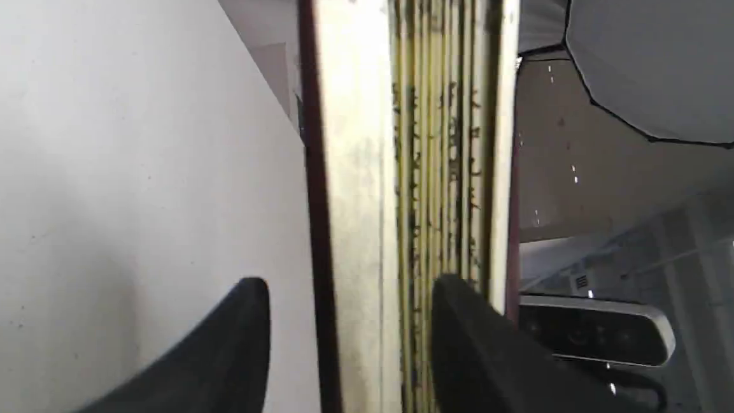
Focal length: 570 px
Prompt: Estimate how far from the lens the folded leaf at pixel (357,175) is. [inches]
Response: 4.3 inches

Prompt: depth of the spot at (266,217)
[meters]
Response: 0.543 meters

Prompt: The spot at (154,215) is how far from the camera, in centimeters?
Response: 29.7 centimeters

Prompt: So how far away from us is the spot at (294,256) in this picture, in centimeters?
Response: 65.3 centimeters

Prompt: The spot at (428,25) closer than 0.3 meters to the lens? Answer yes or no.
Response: Yes

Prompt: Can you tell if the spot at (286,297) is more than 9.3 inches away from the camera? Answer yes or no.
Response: Yes

